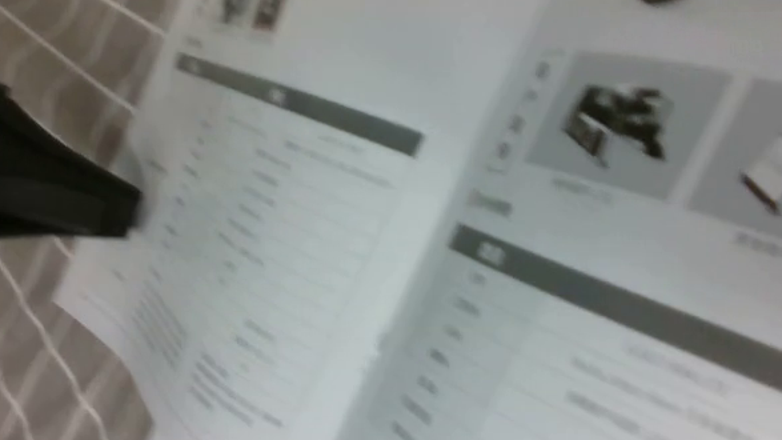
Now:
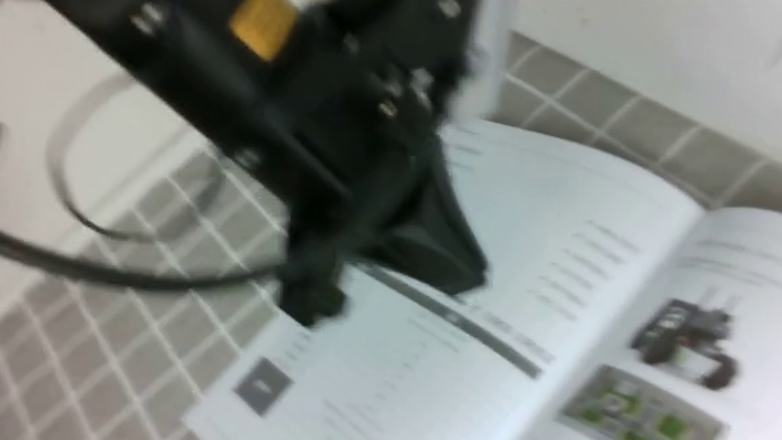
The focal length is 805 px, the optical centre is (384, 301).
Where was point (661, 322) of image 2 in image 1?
out of view
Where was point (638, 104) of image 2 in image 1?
out of view
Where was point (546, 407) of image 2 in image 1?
[473, 118]
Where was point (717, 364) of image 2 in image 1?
out of view
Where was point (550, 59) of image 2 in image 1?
out of view
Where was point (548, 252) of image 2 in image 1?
out of view
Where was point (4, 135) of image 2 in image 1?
out of view
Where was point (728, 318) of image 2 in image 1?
out of view
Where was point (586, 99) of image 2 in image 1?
out of view
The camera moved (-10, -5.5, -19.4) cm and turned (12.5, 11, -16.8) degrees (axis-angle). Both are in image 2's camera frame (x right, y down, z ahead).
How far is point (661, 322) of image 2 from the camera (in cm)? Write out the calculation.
Same point in image 1: out of view, so can't triangulate
Estimated depth ≈ 41.9 cm
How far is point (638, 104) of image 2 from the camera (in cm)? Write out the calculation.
Same point in image 1: out of view, so can't triangulate
Estimated depth ≈ 53.4 cm
